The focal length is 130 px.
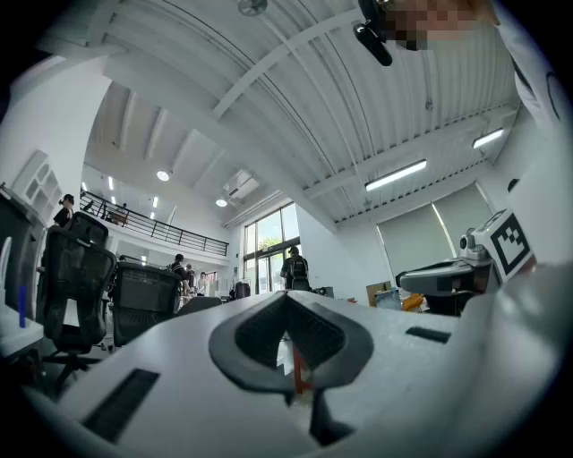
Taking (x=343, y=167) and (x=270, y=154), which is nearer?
(x=270, y=154)

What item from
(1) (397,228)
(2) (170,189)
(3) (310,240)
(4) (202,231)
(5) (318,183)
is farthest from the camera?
(4) (202,231)

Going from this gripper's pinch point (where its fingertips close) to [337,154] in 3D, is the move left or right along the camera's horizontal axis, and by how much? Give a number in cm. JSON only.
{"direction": "right", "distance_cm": 81.9}

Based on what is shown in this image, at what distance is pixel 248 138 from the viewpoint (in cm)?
149.2

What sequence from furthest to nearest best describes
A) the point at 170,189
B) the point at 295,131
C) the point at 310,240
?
the point at 170,189 → the point at 310,240 → the point at 295,131

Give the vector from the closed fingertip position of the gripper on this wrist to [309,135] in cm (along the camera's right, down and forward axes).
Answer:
(32.5, -126.2, 147.2)

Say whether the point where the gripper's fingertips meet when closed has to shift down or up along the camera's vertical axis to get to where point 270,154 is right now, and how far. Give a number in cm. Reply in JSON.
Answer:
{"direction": "up", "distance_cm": 111.2}

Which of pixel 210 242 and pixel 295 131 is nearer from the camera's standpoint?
pixel 295 131

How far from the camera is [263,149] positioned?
174.5 centimetres

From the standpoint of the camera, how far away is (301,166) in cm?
210.0

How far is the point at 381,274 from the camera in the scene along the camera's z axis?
2.906 meters

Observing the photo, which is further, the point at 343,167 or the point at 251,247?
the point at 251,247

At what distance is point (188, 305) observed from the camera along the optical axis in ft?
2.953

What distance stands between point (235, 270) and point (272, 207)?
12.115 ft

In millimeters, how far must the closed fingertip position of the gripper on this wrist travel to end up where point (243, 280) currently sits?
6763

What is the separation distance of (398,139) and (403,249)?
8.963 feet

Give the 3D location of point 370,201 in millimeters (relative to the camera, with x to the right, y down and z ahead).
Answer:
(1802, -513, 2529)

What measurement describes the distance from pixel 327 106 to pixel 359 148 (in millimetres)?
892

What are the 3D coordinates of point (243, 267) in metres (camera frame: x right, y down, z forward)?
(-2.068, 2.153, 6.586)

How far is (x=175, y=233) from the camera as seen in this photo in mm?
5125

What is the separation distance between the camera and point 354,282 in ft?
10.610

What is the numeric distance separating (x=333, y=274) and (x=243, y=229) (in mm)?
5442

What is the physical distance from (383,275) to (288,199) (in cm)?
466.2

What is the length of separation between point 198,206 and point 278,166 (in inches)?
239.69

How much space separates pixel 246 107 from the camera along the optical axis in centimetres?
121.3

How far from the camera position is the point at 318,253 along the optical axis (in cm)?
417.7

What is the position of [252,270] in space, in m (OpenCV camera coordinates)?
(-1.519, 2.162, 6.249)
